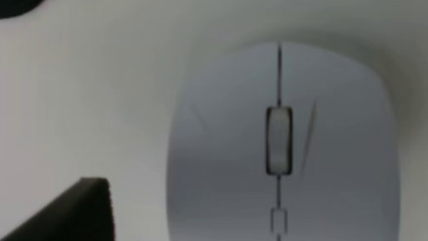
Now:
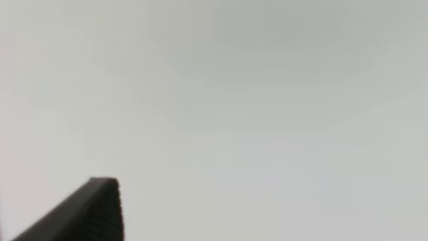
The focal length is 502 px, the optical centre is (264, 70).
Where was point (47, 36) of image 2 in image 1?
out of view
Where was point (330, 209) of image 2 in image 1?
out of view
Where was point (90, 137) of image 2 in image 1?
out of view
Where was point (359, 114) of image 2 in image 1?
out of view
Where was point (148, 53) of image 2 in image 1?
out of view
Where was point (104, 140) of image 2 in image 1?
out of view
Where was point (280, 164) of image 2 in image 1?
out of view
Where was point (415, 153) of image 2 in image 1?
out of view
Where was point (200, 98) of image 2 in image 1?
out of view
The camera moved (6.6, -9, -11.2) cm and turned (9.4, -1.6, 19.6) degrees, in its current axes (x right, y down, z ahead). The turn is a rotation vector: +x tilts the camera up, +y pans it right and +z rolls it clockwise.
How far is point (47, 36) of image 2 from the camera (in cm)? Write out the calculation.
Match in image 1: out of view, so can't triangulate
Depth by eye ≈ 22.4 cm
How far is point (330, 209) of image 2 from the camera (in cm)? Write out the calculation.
Match in image 1: out of view, so can't triangulate
Depth by eye ≈ 24.3 cm
